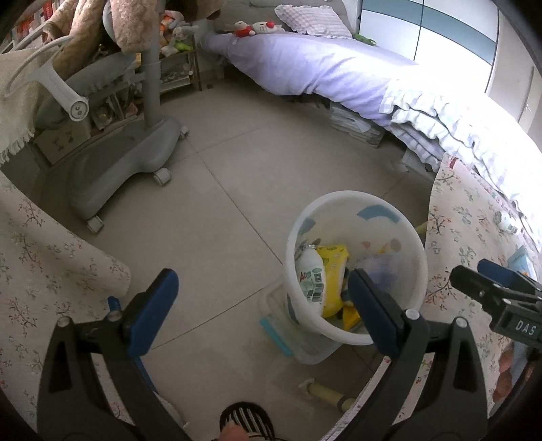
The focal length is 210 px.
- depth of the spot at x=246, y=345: 40cm
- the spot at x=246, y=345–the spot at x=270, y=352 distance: 5cm
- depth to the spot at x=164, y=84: 106cm
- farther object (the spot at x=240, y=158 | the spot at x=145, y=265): The spot at x=240, y=158
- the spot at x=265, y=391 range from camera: 33cm
